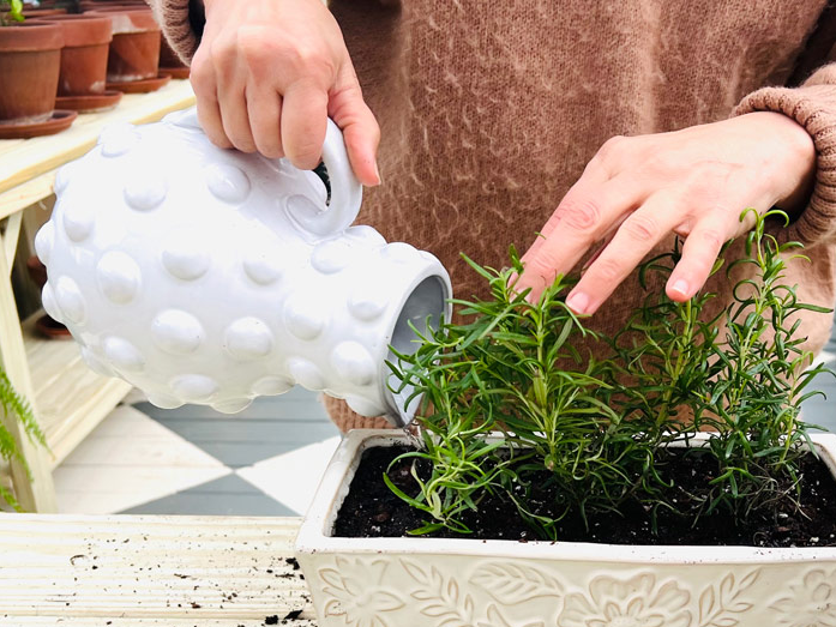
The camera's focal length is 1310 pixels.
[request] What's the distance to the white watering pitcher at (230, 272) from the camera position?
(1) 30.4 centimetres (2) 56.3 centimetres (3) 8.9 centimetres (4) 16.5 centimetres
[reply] 2
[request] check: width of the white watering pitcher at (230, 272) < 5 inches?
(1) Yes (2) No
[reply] 2
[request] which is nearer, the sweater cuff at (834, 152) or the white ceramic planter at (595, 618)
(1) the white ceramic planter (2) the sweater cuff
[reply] 1
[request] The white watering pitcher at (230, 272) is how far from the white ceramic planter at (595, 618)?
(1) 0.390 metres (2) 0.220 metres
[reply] 2
